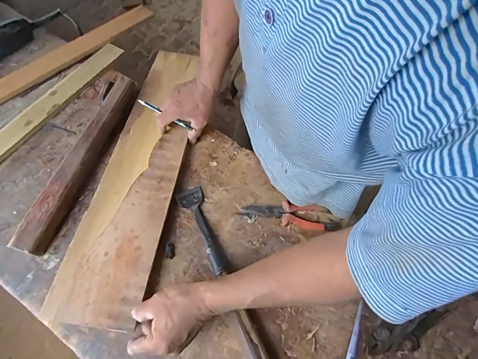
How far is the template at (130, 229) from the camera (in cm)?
54.6
